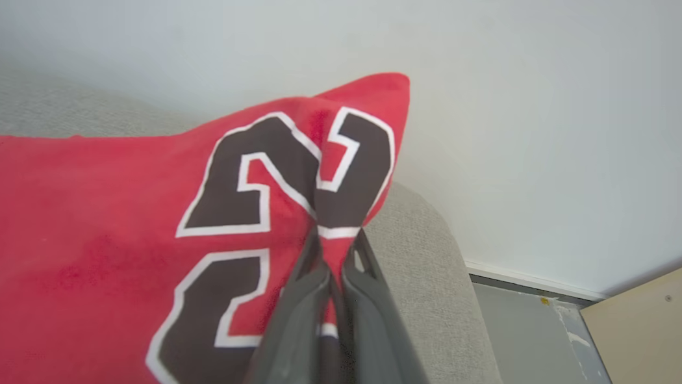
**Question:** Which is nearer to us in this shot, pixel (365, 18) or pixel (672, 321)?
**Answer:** Pixel (365, 18)

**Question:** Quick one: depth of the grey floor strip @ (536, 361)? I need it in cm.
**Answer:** 62.8 cm

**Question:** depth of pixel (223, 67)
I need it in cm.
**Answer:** 35.9 cm

